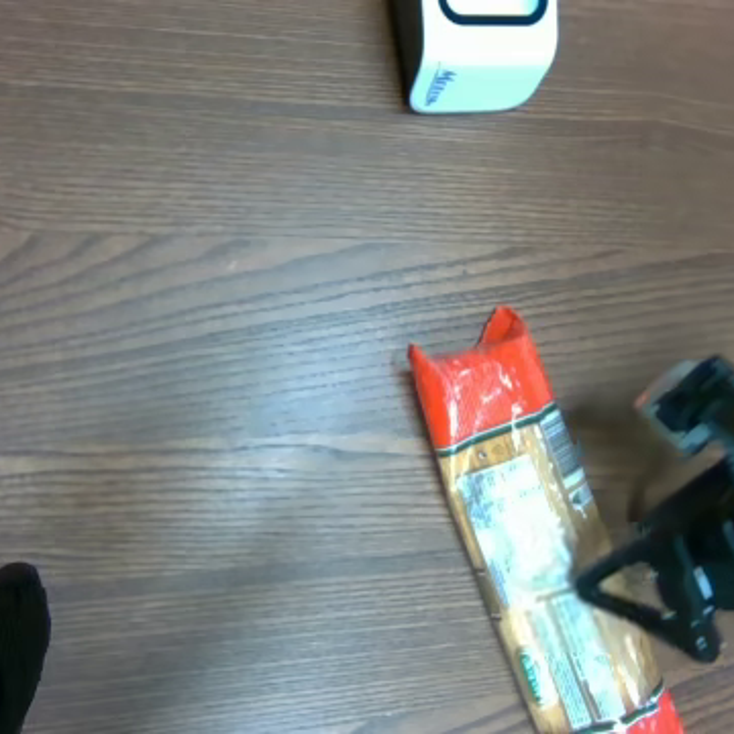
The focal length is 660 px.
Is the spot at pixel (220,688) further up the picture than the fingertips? no
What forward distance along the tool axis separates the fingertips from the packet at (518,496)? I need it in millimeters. 254
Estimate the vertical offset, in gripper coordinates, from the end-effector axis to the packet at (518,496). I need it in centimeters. down: 17.3
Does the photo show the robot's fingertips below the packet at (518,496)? yes
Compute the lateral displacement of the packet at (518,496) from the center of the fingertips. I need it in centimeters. right: 8.1
